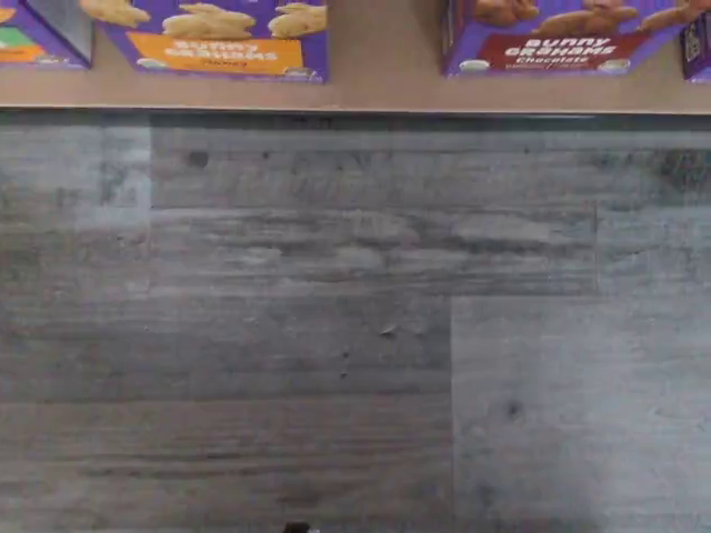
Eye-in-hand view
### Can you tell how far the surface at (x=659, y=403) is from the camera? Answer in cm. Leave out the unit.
56.8

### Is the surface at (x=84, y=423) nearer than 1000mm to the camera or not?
yep

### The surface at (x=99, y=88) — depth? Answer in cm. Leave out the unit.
48.9

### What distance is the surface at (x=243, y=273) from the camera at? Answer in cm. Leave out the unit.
55.7

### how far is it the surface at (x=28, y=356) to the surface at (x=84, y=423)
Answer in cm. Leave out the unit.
7.1

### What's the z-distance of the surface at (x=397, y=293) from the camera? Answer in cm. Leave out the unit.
56.2

